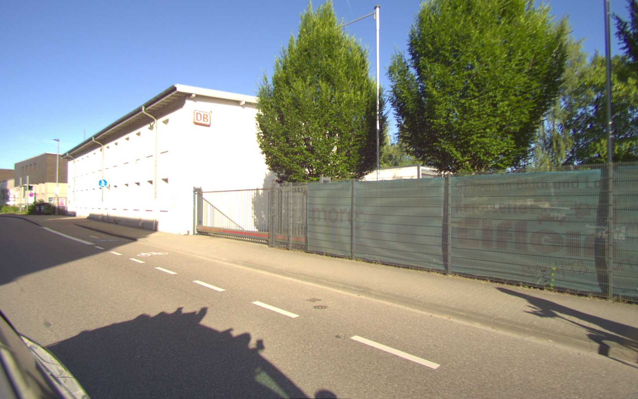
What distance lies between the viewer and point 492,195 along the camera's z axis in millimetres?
6341

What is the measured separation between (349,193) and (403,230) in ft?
5.99

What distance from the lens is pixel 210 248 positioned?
38.0 feet

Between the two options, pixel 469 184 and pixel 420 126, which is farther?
pixel 420 126

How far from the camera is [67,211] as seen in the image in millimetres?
36753

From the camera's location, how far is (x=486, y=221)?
248 inches

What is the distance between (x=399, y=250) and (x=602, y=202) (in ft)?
12.2

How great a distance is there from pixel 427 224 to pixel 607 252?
2.93m

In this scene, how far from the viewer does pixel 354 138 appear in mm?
10206

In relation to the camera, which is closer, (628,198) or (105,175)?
(628,198)

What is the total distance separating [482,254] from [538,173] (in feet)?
5.72

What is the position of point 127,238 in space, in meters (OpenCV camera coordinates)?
(-8.62, 1.82, 15.30)

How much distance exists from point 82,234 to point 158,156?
5.82 meters

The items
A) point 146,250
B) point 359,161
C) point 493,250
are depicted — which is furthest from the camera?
point 146,250

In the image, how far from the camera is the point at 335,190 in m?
9.04

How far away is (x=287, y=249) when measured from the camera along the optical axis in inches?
432

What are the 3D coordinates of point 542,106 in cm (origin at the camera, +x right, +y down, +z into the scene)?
(472, -183, 684)

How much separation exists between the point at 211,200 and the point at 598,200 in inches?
579

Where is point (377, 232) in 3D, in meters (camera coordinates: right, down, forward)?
(1.55, 0.81, 8.12)

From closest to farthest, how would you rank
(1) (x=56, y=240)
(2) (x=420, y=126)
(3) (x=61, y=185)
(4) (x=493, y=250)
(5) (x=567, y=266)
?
(5) (x=567, y=266), (4) (x=493, y=250), (2) (x=420, y=126), (1) (x=56, y=240), (3) (x=61, y=185)

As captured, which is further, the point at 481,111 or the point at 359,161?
the point at 359,161

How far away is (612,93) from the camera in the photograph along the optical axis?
5.84 metres

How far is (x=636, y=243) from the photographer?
193 inches
